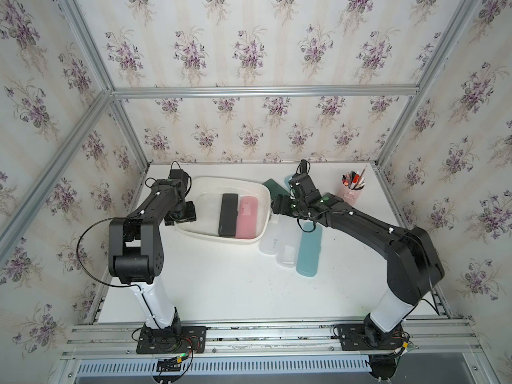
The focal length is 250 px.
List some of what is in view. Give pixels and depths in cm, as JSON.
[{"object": "black pencil case", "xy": [228, 214], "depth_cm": 101.6}, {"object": "pink pencil case", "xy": [247, 210], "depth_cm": 103.8}, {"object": "aluminium rail frame", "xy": [232, 350], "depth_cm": 73.5}]
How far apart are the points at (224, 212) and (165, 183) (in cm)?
36.8
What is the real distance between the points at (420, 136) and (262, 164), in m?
0.69
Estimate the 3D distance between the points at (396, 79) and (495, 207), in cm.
55.6
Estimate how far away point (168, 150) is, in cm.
120.6
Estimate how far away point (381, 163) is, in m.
1.25
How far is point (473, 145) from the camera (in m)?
0.78
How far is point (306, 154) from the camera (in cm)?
124.7
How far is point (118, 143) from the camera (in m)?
1.05
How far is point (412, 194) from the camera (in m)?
1.06
